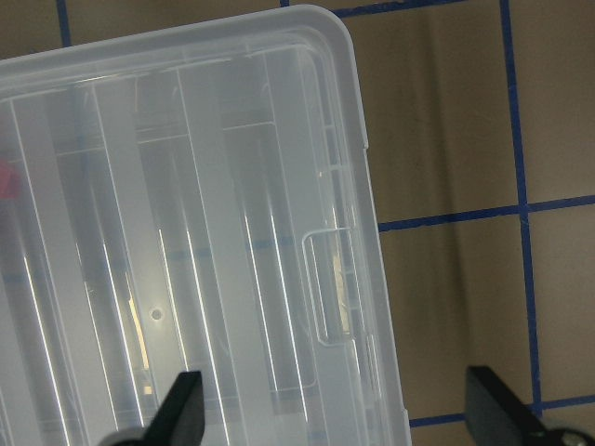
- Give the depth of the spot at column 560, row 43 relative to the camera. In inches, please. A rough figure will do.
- 18 in
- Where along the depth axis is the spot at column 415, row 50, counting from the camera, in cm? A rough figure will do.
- 47 cm
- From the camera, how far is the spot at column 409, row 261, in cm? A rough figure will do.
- 49 cm
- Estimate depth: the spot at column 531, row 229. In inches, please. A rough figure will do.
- 19 in
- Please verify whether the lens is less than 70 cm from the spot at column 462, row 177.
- yes
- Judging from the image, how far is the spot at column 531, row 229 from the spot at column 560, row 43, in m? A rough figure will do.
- 0.21 m
